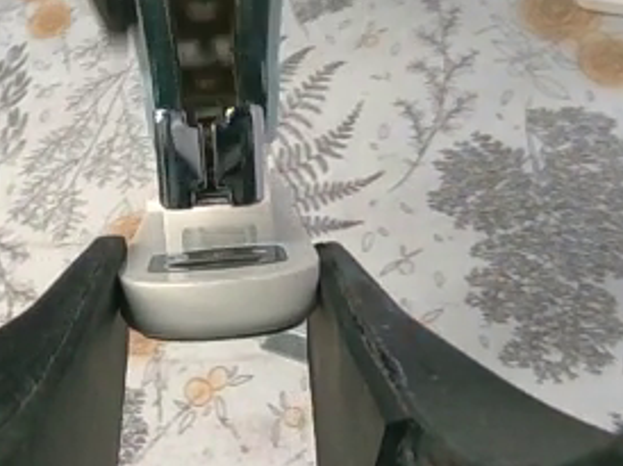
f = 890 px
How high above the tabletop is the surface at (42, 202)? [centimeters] 0.0 cm
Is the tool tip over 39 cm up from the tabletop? No
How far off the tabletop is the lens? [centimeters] 34.7 cm
